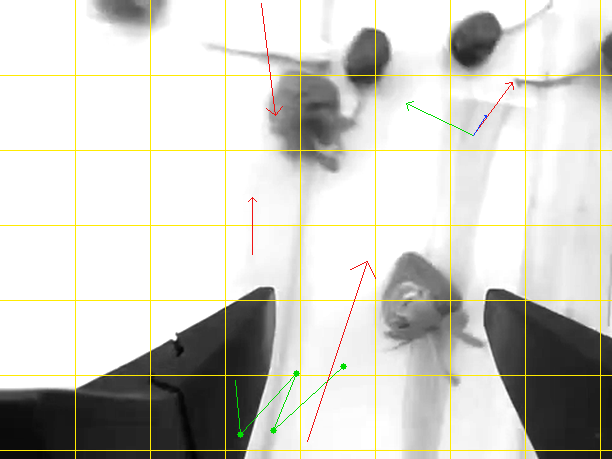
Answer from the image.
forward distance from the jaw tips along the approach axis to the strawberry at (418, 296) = 0.04 m.
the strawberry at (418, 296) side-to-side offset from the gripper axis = 0.02 m right.
